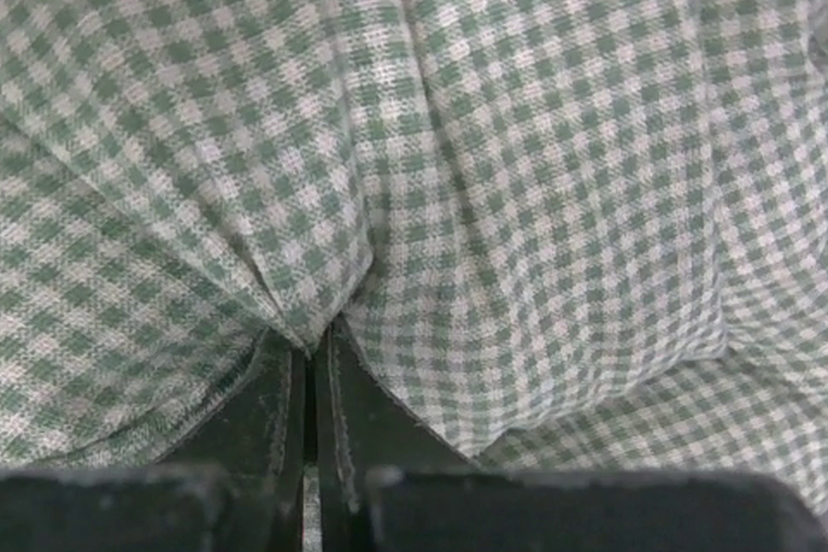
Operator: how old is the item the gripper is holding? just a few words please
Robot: can't tell from the photo
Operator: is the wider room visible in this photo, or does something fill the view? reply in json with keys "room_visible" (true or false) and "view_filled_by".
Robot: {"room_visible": false, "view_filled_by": "green and white checked cloth"}
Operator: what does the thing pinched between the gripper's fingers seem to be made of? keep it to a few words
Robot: soft woven fabric
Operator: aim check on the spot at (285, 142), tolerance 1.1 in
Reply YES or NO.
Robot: NO
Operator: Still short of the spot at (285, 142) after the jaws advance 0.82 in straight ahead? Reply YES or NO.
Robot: NO
